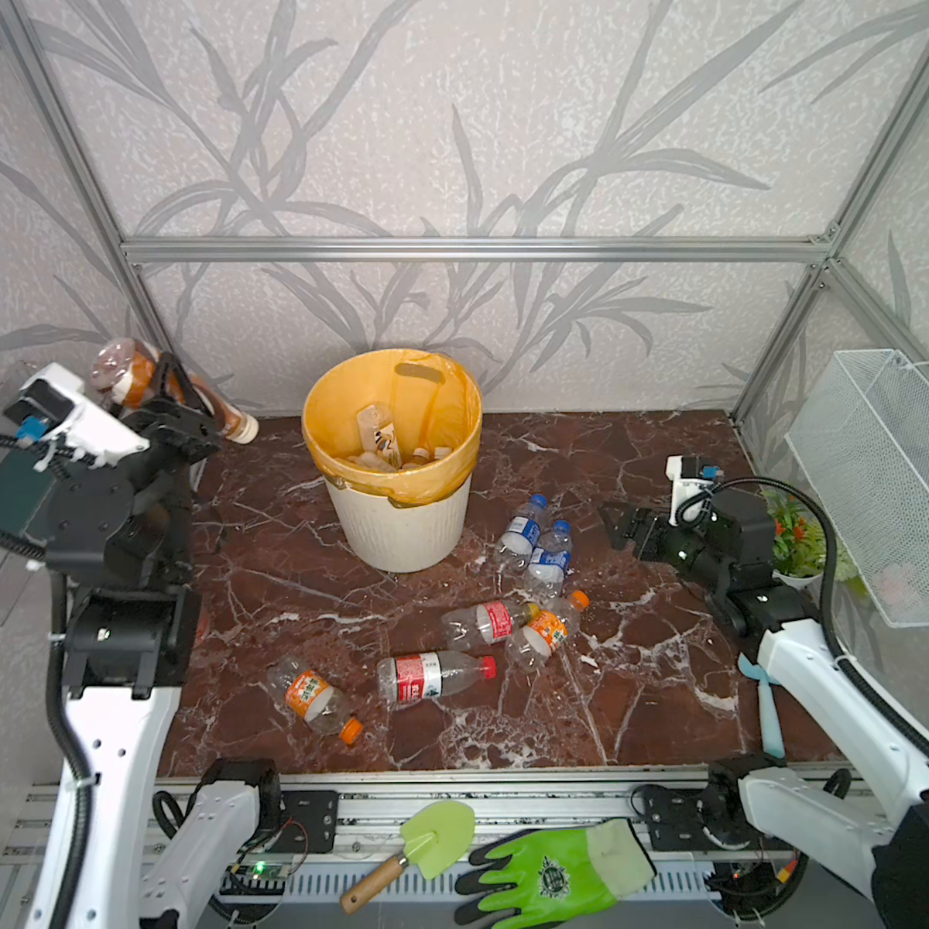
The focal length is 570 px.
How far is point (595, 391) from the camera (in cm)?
123.6
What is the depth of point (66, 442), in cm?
44.0
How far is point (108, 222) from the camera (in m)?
0.905
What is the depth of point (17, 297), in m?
0.761
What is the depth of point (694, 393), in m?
1.239
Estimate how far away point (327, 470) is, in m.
0.781
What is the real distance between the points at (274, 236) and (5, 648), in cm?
72.0
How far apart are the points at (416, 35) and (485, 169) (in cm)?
20.0
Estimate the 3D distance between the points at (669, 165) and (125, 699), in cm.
97.3
